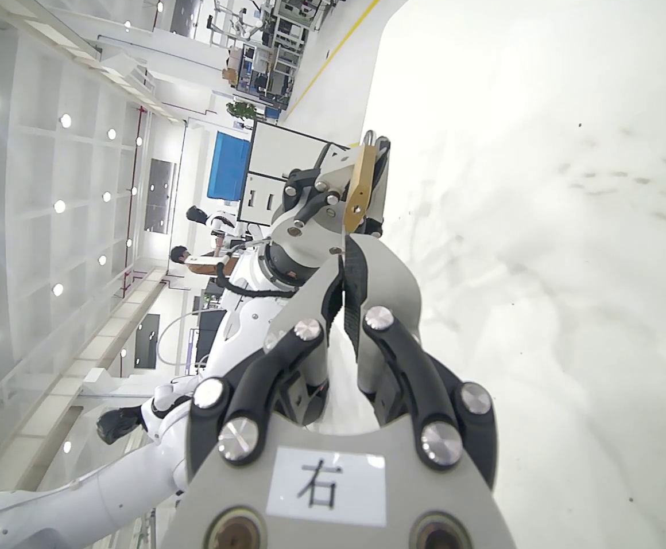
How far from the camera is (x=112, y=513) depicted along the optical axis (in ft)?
1.375

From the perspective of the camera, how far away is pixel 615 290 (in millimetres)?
166

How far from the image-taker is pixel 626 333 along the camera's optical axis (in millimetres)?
159

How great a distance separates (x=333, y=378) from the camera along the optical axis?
22.29 inches

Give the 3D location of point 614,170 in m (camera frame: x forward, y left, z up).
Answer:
(0.168, -0.186, 0.068)

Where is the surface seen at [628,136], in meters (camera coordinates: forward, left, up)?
(0.159, -0.192, 0.088)

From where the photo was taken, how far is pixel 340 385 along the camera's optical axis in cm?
53.5

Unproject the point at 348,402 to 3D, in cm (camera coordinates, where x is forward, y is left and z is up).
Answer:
(50.5, -3.0, -22.6)

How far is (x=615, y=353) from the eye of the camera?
164mm

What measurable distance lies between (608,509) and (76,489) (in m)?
0.659

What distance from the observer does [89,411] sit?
4.780 meters

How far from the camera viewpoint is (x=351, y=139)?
2.604m

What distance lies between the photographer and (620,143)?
164 mm

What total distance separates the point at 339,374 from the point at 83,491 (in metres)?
0.461
